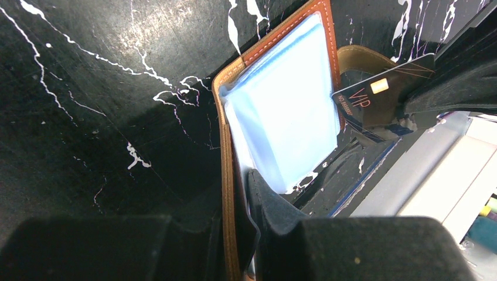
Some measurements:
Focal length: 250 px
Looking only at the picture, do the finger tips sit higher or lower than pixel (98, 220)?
Higher

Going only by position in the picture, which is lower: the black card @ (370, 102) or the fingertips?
The fingertips

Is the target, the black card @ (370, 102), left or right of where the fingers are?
Right

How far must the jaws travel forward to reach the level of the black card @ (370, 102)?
Around 42 millimetres

